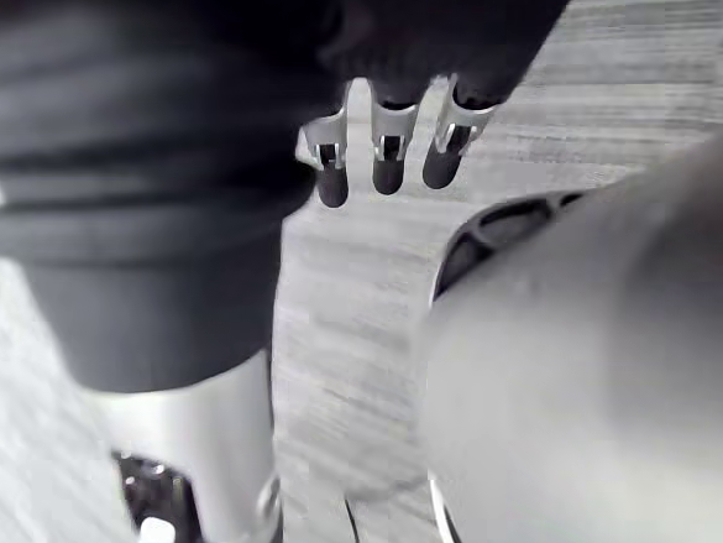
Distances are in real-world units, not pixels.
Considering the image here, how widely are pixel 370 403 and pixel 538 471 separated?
2.017 feet

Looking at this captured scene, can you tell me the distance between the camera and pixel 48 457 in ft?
3.93

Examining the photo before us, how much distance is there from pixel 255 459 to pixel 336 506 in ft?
2.41

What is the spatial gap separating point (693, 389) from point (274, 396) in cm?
75.1

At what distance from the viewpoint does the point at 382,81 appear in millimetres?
74

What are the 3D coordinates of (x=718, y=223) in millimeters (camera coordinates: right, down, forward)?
(72, -10, 80)

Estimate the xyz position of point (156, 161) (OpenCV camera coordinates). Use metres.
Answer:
(-0.024, -0.013, 0.042)

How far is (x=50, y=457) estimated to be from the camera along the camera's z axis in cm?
119.8

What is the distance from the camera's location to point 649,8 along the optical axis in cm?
49.8

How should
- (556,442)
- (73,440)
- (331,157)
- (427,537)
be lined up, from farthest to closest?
(73,440) > (427,537) > (331,157) > (556,442)

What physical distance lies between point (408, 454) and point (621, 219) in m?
0.62

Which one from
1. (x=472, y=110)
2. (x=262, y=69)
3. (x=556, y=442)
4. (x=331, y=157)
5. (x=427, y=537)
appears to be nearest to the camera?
(x=262, y=69)

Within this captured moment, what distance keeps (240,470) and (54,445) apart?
1599 millimetres

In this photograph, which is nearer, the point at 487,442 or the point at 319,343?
the point at 487,442

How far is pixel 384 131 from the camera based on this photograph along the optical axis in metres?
0.16

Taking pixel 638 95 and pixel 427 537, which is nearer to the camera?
pixel 638 95

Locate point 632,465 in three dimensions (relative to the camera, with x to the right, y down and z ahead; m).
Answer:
(0.044, 0.032, 0.063)

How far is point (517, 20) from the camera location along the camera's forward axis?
2.54 inches

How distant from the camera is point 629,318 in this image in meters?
0.07

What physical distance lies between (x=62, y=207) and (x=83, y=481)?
150.4cm

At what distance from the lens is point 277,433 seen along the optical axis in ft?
2.42

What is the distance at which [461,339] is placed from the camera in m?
0.14

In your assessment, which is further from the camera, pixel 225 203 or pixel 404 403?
pixel 404 403
